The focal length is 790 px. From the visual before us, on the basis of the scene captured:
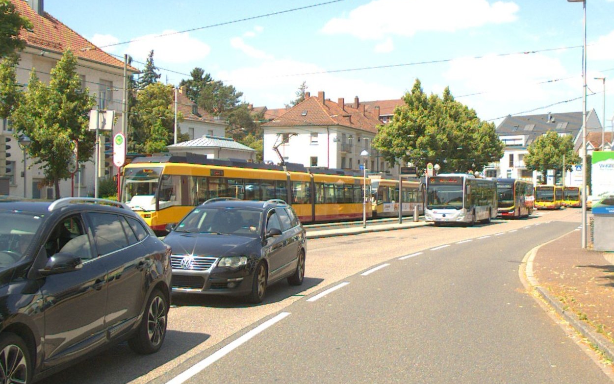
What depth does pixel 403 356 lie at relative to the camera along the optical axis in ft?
26.0

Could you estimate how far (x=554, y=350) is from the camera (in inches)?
324

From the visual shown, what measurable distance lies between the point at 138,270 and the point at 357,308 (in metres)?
4.57

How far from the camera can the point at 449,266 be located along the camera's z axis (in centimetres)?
1909

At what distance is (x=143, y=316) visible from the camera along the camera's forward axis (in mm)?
7670

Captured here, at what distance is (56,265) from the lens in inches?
234

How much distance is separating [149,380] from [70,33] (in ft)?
177

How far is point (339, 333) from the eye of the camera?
30.2ft

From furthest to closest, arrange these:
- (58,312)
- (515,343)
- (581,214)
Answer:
(581,214)
(515,343)
(58,312)

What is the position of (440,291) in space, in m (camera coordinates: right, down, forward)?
(2.32, 1.65, 13.71)

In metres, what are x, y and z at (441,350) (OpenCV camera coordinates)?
(1.40, 1.58, 8.19)

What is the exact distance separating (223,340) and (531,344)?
11.0ft

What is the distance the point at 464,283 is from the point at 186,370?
9141 mm

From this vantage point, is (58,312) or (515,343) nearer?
(58,312)

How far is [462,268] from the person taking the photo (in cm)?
1847

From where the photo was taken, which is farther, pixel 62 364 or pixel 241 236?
pixel 241 236

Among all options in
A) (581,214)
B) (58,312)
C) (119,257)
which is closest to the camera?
(58,312)

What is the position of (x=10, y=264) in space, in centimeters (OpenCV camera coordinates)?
(-213, 50, 578)

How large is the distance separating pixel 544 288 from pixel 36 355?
1021 cm

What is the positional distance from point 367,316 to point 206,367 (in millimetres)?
3878

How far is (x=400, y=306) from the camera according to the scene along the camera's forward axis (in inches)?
460

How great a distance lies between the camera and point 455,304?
11894 millimetres

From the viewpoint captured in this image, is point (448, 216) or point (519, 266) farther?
point (448, 216)
